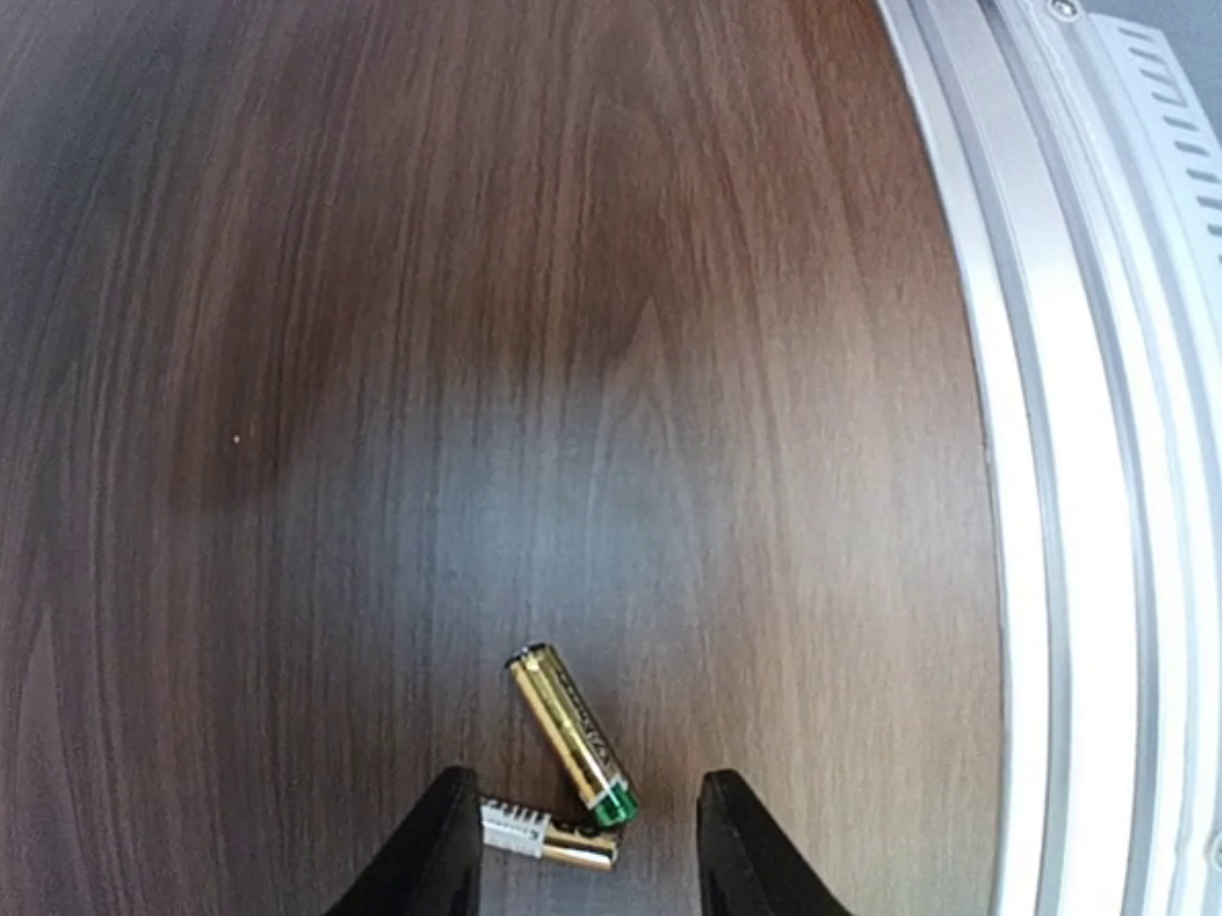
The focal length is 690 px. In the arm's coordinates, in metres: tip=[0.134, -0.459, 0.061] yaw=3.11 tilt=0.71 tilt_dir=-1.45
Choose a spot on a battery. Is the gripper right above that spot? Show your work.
Battery: pixel (545, 680)
Where the gripper would land: (618, 747)
Gap right in the image ≈ -0.016 m
Gap up in the image ≈ 0.014 m
Image right, in the arm's axes = (cos(yaw), sin(yaw)) = (cos(3.11), sin(3.11)) = (-1.000, 0.032)
Image up, in the arm's axes = (-sin(yaw), cos(yaw)) = (-0.032, -1.000)
Move = gap right · image right + gap up · image up = -0.016 · (-1.000, 0.032) + 0.014 · (-0.032, -1.000) = (0.016, -0.015) m
Goal = tip + move = (0.134, -0.459) + (0.016, -0.015) = (0.150, -0.474) m
Length of the move = √(0.016² + (-0.015)²) = 0.022 m
Lined up (within 0.02 m)? 0.022 ≥ 0.02, so no
